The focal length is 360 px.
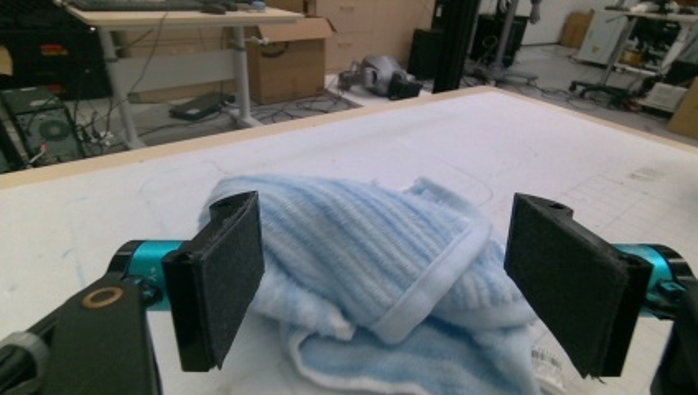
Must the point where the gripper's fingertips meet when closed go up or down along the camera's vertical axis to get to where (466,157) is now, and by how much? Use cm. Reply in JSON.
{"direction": "up", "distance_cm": 5.4}

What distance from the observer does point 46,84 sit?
6.509ft

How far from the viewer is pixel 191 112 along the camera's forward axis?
2073 millimetres

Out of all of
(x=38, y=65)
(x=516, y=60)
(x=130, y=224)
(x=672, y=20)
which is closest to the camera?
(x=130, y=224)

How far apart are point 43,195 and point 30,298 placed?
12.6cm

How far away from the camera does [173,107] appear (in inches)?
84.82

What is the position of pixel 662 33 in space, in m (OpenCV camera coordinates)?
(2.689, -1.407, 3.051)

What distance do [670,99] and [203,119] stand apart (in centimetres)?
331.1

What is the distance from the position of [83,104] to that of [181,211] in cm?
227.3

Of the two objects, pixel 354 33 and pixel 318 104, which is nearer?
pixel 318 104

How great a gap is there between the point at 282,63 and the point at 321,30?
33.7 cm

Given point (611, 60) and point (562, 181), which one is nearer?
point (562, 181)

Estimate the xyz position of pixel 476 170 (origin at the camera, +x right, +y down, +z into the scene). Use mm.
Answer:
(136, -29, 381)

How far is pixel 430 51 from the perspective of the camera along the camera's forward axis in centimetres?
296.4

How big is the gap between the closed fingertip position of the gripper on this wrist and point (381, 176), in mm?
245

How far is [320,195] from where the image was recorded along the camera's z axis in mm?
180

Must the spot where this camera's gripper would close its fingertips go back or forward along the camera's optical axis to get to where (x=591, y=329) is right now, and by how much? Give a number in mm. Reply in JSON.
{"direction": "back", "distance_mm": 42}

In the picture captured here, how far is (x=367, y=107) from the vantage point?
0.532 m

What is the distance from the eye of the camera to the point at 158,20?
1.185m

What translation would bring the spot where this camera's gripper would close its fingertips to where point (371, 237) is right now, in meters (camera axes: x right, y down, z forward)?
(0.001, 0.012, 0.060)

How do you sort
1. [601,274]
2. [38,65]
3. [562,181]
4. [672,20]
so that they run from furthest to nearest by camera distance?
[672,20]
[38,65]
[562,181]
[601,274]

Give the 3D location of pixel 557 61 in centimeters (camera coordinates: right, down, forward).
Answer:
(233.1, -152.4, 397.7)

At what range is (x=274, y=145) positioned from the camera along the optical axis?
399mm

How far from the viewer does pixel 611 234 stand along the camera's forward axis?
299 millimetres

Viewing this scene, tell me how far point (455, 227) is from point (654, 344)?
140 mm

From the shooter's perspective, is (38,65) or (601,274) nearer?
(601,274)

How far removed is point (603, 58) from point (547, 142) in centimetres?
417.8
